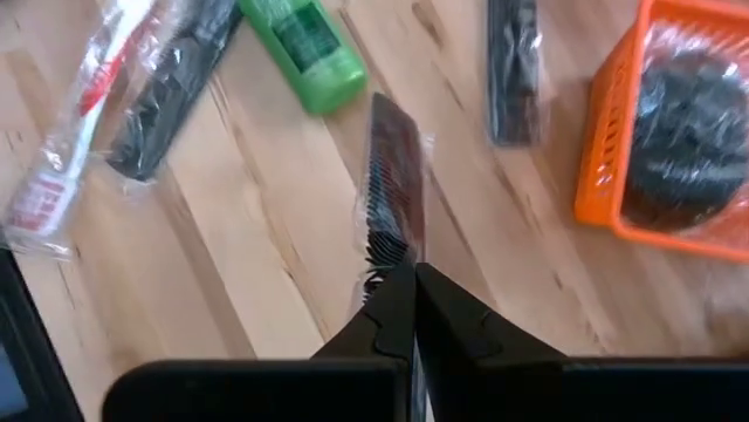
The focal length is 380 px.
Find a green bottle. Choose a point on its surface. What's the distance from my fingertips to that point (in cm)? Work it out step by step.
Where the fingertips would meet: pixel (418, 276), depth ≈ 10.9 cm
Green bottle: pixel (321, 65), depth ≈ 19.4 cm
Forward = object depth - fingertip depth = 19.4 - 10.9 = 8.5 cm
Right of the fingertips ≈ -4.2 cm
Down from the fingertips ≈ -9.4 cm
Straight-line distance = √(forward² + right² + down²) = √(8.5² + (-4.2)² + (-9.4)²) = 13.4 cm
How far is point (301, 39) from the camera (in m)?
0.194
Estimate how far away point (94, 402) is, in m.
0.200
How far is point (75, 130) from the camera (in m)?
0.201
